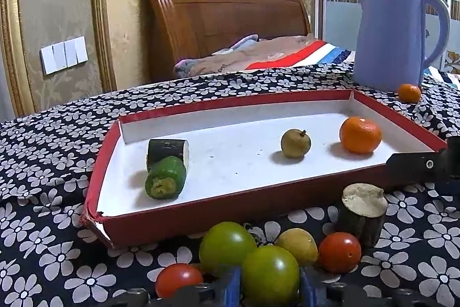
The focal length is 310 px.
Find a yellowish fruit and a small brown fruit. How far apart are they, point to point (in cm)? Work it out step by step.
Yellowish fruit: pixel (298, 245), depth ≈ 17.7 cm
Small brown fruit: pixel (296, 144), depth ≈ 28.5 cm
Offset in the image plane ≈ 7.9 cm
Depth offset = 28.5 − 17.7 = 10.8 cm
Distance = √(offset in the image plane² + depth offset²) = √(7.9² + 10.8²) = 13.4 cm
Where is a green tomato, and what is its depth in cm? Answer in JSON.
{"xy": [270, 275], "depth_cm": 14.3}
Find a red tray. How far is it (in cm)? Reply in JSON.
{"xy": [159, 223], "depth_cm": 18.3}
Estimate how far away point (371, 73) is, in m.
0.564
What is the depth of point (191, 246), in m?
0.198
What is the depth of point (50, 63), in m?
0.693
